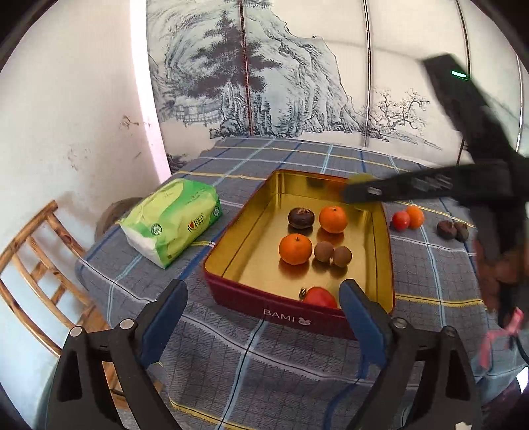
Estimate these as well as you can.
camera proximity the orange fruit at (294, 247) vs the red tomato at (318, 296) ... the red tomato
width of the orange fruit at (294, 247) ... 0.038 m
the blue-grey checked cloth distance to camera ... 0.150 m
